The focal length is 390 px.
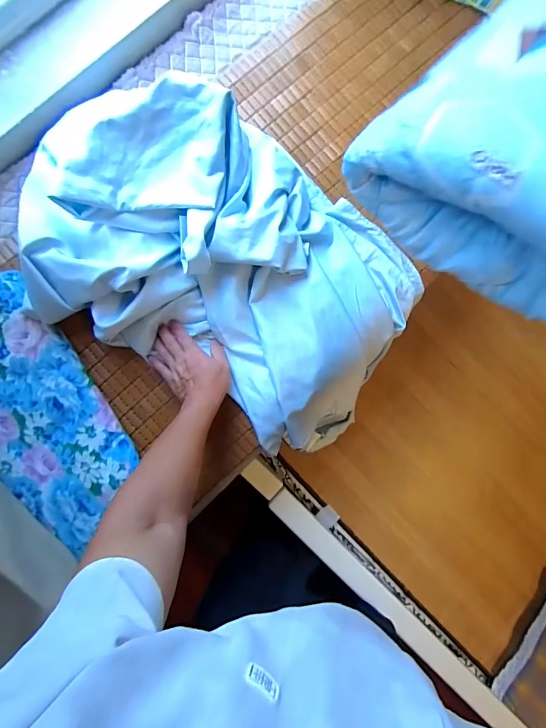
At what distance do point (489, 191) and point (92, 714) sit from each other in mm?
391

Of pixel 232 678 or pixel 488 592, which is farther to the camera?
pixel 488 592

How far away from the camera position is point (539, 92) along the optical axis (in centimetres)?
26.6

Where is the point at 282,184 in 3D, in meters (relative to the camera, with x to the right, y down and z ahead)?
(0.018, -0.309, 0.663)

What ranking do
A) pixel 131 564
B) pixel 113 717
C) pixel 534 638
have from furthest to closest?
pixel 534 638, pixel 131 564, pixel 113 717

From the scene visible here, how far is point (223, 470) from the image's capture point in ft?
2.38

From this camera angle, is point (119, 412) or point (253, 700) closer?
point (253, 700)

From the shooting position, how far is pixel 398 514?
41.68 inches

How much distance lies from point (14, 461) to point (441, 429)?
3.188 feet

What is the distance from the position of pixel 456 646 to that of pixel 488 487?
39.7cm

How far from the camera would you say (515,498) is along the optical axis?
99.9 centimetres

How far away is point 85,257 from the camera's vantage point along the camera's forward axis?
25.78 inches

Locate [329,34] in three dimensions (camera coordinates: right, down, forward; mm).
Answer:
(112, -643, 737)

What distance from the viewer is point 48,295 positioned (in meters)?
0.65

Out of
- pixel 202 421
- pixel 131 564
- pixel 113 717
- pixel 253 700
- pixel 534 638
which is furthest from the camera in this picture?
pixel 534 638

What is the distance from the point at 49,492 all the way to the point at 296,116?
2.673 feet

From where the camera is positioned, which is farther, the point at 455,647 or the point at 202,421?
the point at 455,647

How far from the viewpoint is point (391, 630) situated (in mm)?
801

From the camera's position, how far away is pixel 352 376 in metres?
0.76

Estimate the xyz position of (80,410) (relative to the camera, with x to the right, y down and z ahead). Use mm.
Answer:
(-318, 76, 682)

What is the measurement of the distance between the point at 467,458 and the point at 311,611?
2.787 ft

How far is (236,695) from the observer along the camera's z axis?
0.24 m

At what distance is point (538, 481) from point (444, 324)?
1.570ft
